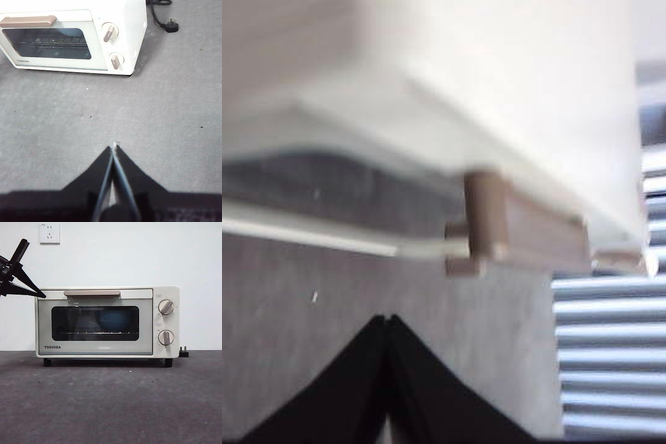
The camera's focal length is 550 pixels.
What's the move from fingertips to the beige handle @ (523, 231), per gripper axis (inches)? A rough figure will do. Shift 2 in to the right, 0 in up and 3 in forward.
